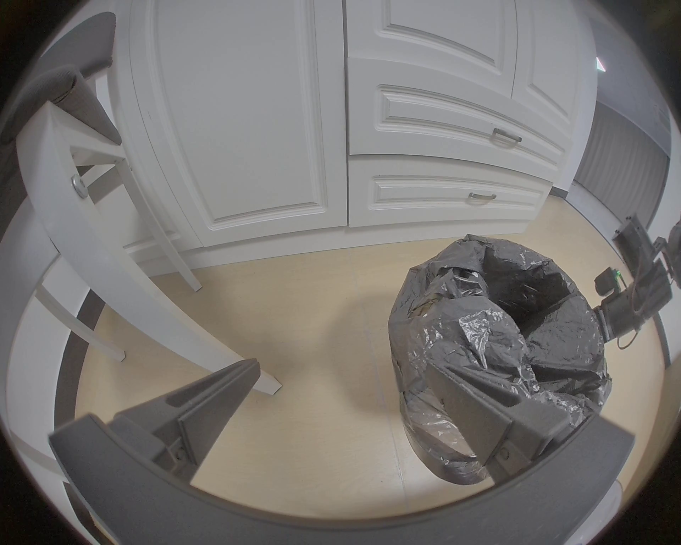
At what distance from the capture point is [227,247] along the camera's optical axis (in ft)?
1.510

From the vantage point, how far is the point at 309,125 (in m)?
0.278

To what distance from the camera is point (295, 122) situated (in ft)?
0.889

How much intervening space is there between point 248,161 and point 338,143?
0.181 m

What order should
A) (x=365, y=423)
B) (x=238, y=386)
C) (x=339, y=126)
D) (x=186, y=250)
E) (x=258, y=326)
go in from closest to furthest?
(x=238, y=386) → (x=365, y=423) → (x=339, y=126) → (x=258, y=326) → (x=186, y=250)

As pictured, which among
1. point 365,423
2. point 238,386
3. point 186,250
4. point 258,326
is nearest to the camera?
point 238,386

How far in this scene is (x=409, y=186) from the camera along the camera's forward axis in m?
0.399

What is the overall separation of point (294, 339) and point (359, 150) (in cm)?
40.2

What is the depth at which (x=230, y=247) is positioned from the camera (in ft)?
1.521

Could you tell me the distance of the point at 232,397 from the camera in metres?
0.067

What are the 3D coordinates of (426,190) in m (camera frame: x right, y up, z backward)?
(0.214, 0.207, -0.408)

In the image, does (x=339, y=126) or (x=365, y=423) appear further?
(x=339, y=126)

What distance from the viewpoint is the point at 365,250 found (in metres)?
0.530

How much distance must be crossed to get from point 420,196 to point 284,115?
354mm

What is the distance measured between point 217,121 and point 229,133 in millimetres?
32

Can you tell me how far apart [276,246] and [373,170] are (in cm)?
31.5

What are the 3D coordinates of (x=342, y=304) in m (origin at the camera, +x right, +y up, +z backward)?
(0.005, -0.070, -0.414)

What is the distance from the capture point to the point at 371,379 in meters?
0.306

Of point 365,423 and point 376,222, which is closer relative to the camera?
point 365,423

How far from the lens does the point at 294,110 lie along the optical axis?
0.253 metres

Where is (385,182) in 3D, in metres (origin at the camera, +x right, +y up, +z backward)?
(0.105, 0.208, -0.387)

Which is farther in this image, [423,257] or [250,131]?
[423,257]

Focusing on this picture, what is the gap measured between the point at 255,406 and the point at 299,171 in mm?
463
